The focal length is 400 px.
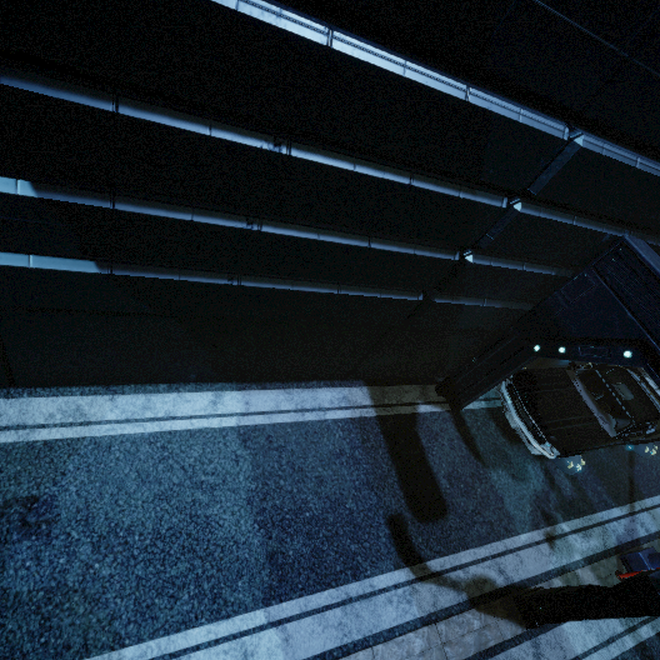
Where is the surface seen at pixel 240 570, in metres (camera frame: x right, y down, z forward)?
(-1.35, 3.58, 5.87)

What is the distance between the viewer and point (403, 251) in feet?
18.0

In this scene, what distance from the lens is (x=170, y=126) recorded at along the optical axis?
329 centimetres

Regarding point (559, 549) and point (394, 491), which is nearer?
point (394, 491)

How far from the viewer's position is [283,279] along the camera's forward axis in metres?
5.40

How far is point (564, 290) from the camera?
733 centimetres

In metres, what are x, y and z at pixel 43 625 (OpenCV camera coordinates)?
(-3.47, 3.56, 4.61)

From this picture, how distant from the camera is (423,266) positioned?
19.3 ft

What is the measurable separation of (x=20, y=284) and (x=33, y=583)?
12.3 feet

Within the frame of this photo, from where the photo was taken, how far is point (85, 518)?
5.41m

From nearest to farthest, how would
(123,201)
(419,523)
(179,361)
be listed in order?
(123,201) → (179,361) → (419,523)

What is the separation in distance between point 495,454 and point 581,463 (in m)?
1.66

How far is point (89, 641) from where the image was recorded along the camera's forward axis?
4.71m

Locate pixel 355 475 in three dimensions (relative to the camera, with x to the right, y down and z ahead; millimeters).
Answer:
(457, 2765, 7642)

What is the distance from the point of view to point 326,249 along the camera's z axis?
503 cm

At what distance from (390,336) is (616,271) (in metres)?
3.74

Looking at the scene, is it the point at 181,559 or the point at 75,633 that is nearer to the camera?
the point at 75,633

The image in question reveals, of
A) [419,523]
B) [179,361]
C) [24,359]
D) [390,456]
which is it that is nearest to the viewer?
[24,359]

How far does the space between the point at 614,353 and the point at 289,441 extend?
18.7ft

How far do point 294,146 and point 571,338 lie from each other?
6005 mm

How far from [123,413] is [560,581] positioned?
8.91m

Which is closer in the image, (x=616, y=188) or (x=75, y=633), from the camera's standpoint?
(x=75, y=633)

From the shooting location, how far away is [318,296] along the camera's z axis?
5.78 m
